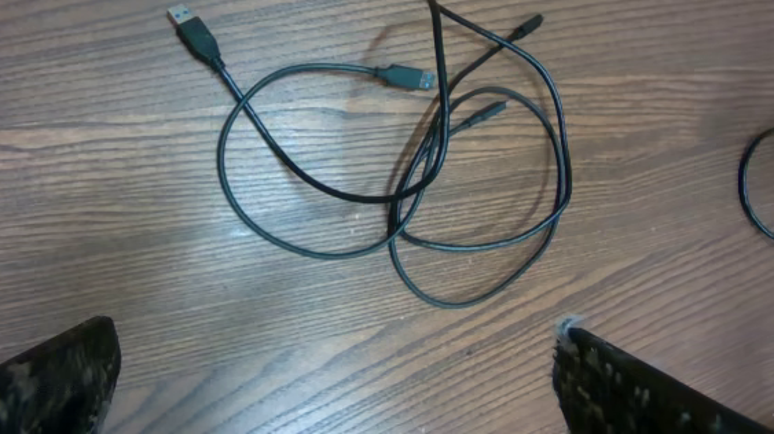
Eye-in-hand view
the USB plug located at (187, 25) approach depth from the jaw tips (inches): 8.8
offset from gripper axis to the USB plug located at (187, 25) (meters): 0.097 to the left; 0.041 up
